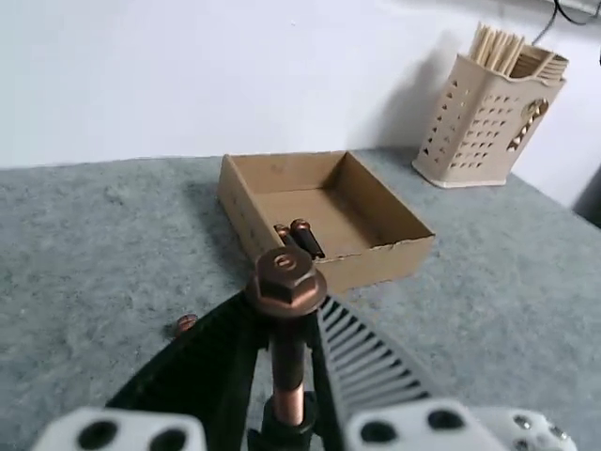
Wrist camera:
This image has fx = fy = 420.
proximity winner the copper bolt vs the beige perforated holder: The copper bolt
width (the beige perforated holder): 0.15 m
